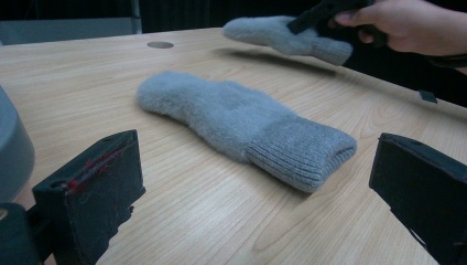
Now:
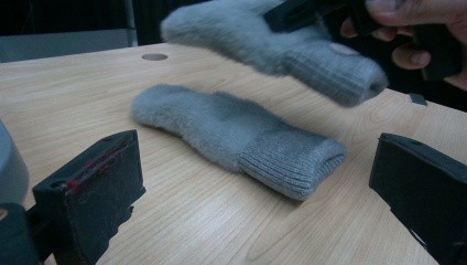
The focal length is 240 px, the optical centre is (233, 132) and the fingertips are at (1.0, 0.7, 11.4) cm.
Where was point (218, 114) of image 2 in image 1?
[226, 102]
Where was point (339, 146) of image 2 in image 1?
[350, 139]
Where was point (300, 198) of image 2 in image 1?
[309, 190]
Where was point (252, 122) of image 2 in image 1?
[261, 111]
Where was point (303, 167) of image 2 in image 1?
[313, 158]
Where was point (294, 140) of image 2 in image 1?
[304, 131]
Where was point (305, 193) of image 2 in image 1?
[315, 185]
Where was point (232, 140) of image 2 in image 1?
[240, 130]
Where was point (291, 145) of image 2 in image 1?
[301, 136]
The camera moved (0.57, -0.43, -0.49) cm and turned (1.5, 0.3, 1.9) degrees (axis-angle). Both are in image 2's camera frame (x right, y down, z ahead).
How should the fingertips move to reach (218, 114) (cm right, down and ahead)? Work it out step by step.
Match in image 1: (226, 102)
Lens distortion: small
Corrected for the turn = (226, 102) rotated by (-1.5, -0.3, -1.9) degrees = (224, 109)
Shift in x = 224 - 218 = 6 px, too small to triangulate
Depth ≈ 22.9 cm
Right of the camera = (x - centre x) * depth / focal length = (218 - 233) * 22.9 / 240 = -1.4 cm
Down from the camera = (y - centre y) * depth / focal length = (114 - 132) * 22.9 / 240 = -1.7 cm
From the fingertips = (right, down, depth) - fingertips = (-1.4, -1.7, 22.9) - (1.0, 0.7, 11.4) = (-2.4, -2.4, 11.5) cm
Would the fingertips close on that exact spot? no
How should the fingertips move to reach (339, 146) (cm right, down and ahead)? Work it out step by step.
Match in image 1: (350, 139)
Lens distortion: small
Corrected for the turn = (350, 139) rotated by (-1.5, -0.3, -1.9) degrees = (349, 141)
Shift in x = 349 - 339 = 10 px
Pixels from centre = 349 - 233 = 116 px
Depth = (focal length * move right - pixels from centre * move ahead) / shift = (240 * 0.57 - 116 * (-0.49)) / 10 = (136.8 - (-56.84)) / 10 = 193.64 / 10 = 19.4 cm
Right of the camera = (x - centre x) * depth / focal length = (339 - 233) * 19.4 / 240 = 8.6 cm
Down from the camera = (y - centre y) * depth / focal length = (146 - 132) * 19.4 / 240 = 1.1 cm
From the fingertips = (right, down, depth) - fingertips = (8.6, 1.1, 19.4) - (1.0, 0.7, 11.4) = (7.6, 0.4, 8.0) cm
Would the fingertips close on that exact spot? no
